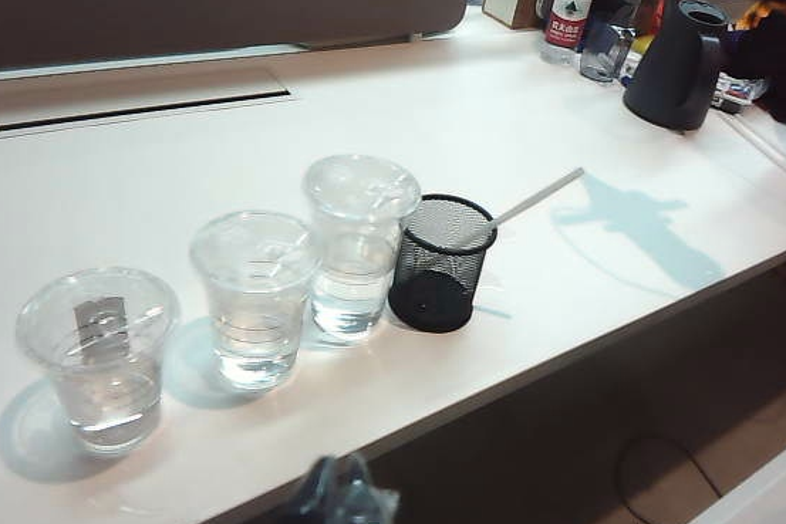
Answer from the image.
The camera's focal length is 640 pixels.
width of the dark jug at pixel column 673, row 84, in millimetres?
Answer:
Approximately 115mm.
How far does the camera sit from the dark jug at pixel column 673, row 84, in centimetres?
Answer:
The camera is 103.0cm from the dark jug at pixel column 673, row 84.
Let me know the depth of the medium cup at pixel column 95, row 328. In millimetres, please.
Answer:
It's about 423mm away.
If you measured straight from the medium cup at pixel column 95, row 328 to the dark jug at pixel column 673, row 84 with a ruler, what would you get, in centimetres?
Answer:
Around 92.2cm, point to point.
